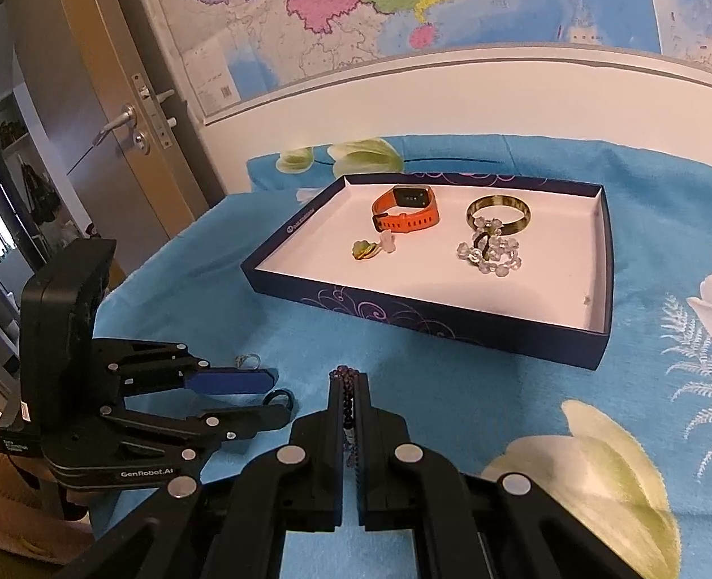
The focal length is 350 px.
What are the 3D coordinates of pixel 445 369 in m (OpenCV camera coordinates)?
(0.055, 0.048, 0.202)

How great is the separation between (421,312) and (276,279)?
0.13m

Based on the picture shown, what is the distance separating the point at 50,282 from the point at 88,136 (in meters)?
0.88

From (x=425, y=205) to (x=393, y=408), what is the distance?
0.23m

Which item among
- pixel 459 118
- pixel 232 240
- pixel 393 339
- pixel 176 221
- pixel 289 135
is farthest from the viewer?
pixel 176 221

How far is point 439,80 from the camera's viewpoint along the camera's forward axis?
1.165 feet

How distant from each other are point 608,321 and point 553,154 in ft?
0.81

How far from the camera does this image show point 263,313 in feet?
0.97

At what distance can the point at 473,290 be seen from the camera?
0.804 ft

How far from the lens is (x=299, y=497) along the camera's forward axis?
66 mm

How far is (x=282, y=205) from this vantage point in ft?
1.54

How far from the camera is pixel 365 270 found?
0.987 feet

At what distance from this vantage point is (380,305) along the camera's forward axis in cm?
23.3

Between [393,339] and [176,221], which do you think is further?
[176,221]

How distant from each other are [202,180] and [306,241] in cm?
49.0

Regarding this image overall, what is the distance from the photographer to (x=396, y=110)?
0.41 metres

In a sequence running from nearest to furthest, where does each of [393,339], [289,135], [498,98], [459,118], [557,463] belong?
[557,463] → [393,339] → [498,98] → [459,118] → [289,135]

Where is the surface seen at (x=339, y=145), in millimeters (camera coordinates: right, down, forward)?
(-23, -217, 488)

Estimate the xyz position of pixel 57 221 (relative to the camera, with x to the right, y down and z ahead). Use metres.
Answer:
(-2.859, -0.691, 2.366)

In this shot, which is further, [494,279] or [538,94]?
[538,94]

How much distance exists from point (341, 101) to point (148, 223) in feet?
1.97

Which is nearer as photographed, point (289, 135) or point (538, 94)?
point (538, 94)

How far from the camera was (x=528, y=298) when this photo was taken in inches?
8.76
